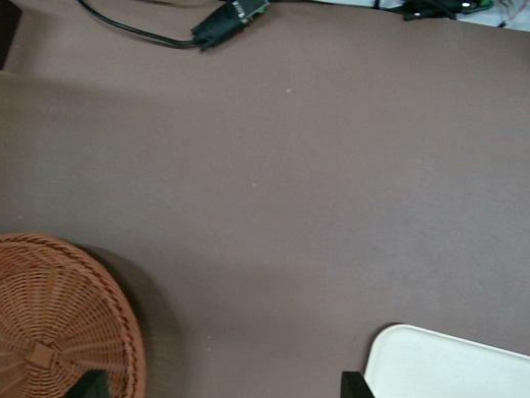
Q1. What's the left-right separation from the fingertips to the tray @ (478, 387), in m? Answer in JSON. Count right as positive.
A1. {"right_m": 0.248}

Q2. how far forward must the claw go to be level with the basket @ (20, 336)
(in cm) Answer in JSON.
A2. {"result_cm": 30.1}

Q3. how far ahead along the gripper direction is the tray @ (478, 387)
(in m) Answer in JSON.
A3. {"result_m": 0.230}

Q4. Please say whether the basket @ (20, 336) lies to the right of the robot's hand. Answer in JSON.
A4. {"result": false}

